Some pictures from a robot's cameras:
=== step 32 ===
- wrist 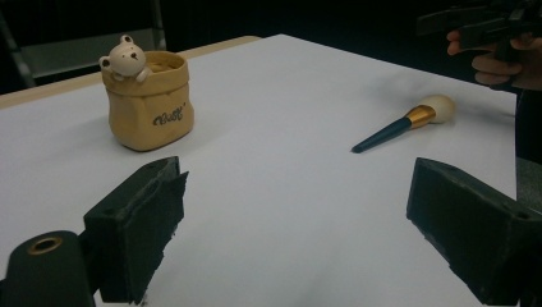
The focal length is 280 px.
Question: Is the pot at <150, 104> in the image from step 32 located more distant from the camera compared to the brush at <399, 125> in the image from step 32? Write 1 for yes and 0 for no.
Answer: 0

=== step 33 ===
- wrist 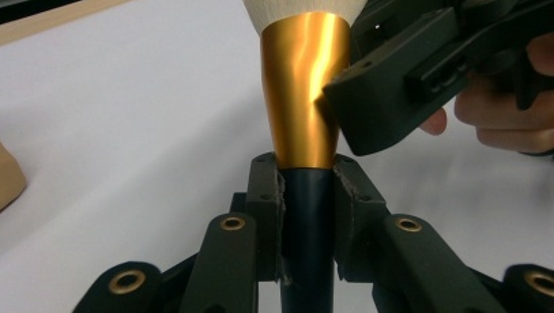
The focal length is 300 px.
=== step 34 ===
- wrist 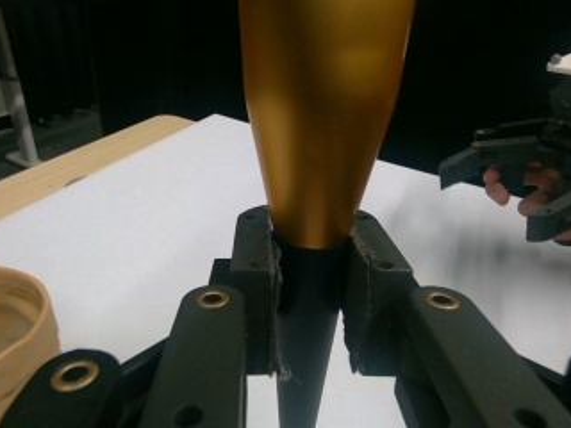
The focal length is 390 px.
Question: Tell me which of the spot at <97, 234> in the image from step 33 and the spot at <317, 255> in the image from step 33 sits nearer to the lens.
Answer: The spot at <317, 255> in the image from step 33.

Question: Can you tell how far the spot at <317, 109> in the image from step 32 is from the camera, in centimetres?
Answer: That's 38.3 centimetres.

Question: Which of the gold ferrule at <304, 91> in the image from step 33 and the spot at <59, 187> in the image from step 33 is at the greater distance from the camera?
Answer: The spot at <59, 187> in the image from step 33 is deeper.

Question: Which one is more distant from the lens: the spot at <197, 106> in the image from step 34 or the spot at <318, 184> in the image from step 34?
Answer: It would be the spot at <197, 106> in the image from step 34.

